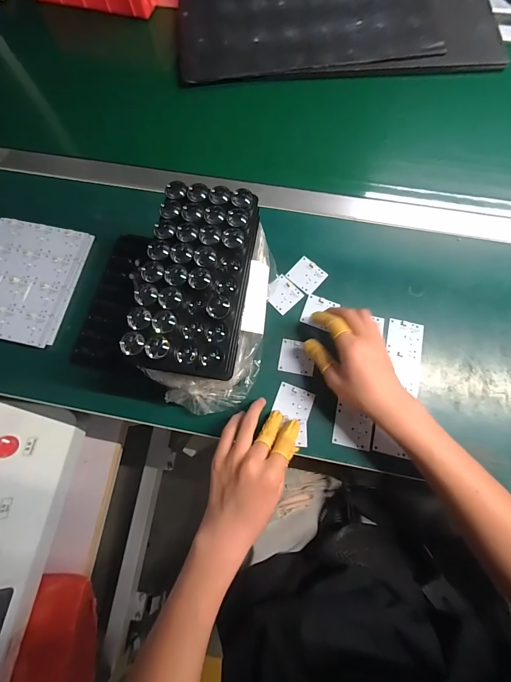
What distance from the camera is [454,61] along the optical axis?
50.6 centimetres

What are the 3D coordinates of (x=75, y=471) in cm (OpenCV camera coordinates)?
(-31.6, 22.4, 57.9)

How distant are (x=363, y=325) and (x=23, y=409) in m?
0.52

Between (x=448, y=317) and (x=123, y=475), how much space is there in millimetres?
1069

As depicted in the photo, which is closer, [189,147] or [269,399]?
[269,399]

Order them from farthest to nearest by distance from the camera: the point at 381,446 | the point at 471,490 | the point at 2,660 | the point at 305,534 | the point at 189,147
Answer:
the point at 189,147 > the point at 2,660 > the point at 305,534 > the point at 381,446 > the point at 471,490

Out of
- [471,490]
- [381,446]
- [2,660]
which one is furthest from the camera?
[2,660]

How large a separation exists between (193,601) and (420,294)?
1.446ft

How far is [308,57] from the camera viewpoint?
509 millimetres

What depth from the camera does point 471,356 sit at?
40.8 cm

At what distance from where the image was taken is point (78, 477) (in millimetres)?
583

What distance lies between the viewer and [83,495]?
1.938 feet

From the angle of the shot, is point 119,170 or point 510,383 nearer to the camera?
point 510,383

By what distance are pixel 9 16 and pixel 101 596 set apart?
1.47m

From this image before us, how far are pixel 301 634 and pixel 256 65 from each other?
0.82 meters

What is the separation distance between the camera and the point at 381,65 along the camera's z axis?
0.50 meters

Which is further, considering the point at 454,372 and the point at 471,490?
the point at 454,372

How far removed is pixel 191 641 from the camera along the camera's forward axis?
313 mm

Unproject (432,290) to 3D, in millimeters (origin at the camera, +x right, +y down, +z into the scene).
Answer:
(251, -76, 421)

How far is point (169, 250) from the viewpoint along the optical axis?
29.8 cm

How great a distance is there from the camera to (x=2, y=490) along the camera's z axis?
493mm

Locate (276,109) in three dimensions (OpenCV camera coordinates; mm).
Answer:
(47, -516, 632)

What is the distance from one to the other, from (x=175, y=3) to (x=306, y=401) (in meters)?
0.81
